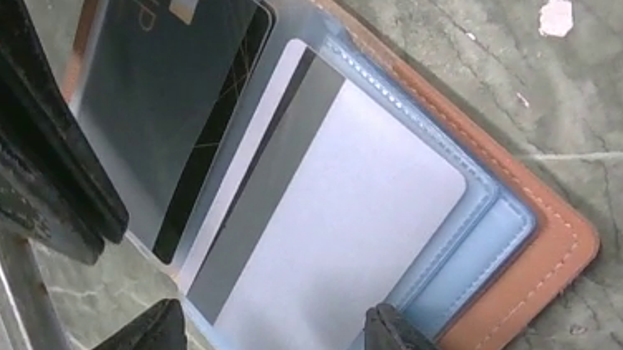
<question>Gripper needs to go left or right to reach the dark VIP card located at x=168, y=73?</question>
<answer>Left, that's it.</answer>
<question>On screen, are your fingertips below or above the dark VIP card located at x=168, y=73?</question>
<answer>In the image, the fingertips are below the dark VIP card located at x=168, y=73.</answer>
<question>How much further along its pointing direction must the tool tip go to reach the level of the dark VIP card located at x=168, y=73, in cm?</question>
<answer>6.5 cm from the fingertips.</answer>
